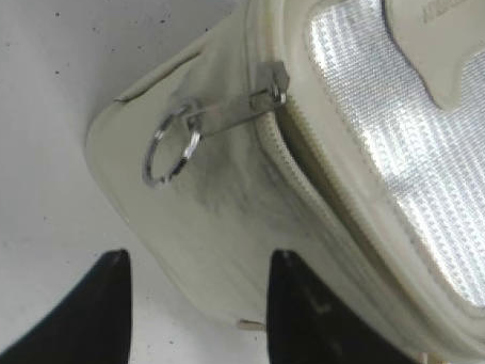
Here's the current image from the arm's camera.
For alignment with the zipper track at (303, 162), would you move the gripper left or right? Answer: That's right.
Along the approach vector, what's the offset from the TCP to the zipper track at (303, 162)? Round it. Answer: 3 cm.
